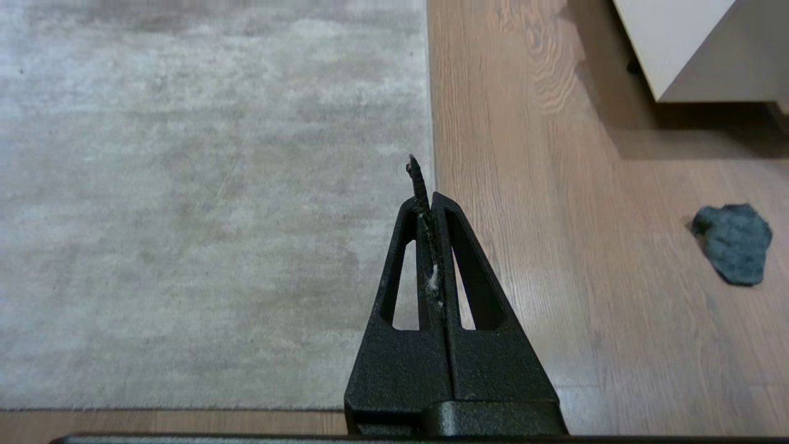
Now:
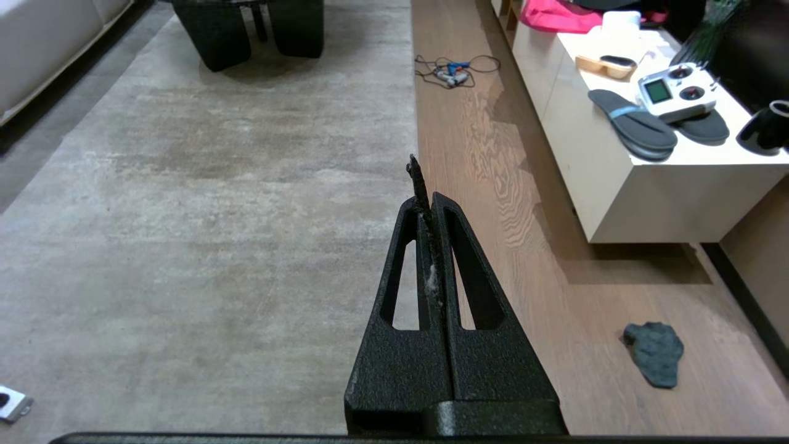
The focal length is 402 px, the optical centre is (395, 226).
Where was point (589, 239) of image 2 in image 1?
[657, 97]
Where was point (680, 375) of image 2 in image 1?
[765, 270]
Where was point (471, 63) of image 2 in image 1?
out of view
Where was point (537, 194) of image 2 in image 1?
[580, 49]
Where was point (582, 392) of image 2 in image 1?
[637, 290]
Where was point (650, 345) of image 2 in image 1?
[730, 233]
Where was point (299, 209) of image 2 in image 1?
[272, 70]
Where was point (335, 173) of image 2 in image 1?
[318, 24]
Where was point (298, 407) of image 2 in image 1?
[272, 310]
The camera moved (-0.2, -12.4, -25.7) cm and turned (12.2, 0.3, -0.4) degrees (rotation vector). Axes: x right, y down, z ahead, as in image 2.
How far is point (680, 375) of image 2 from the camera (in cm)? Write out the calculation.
Match in image 1: (765, 270)
Lens distortion: small
Corrected for the turn = (765, 270) rotated by (-12.2, -0.3, 0.4) degrees = (778, 362)
Parallax in x = 778 - 680 = 98 px
Pixels from centre = 778 - 395 = 383 px
Depth = (focal length · move right - pixels from centre · move ahead) / parallax = (402 · (-0.2) - 383 · (-25.7)) / 98 = (-80.4 - (-9843.1)) / 98 = 9762.7 / 98 = 99.6 cm
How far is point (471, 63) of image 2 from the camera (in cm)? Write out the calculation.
Match in image 1: out of view, so can't triangulate
Depth by eye ≈ 200.3 cm
